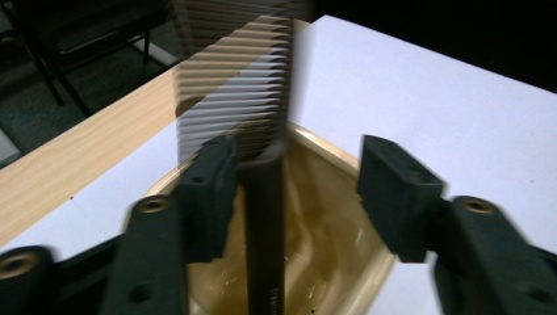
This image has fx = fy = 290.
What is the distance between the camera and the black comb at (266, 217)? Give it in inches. About 4.0 in
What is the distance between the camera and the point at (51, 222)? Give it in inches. About 8.4 in
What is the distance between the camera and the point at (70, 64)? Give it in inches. About 31.8 in
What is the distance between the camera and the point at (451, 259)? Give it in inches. About 2.6 in
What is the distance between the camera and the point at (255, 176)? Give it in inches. About 3.8 in
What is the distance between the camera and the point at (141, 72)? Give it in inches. About 53.2 in
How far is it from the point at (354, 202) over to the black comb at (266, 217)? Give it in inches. About 1.8 in
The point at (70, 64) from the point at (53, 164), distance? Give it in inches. About 28.0 in
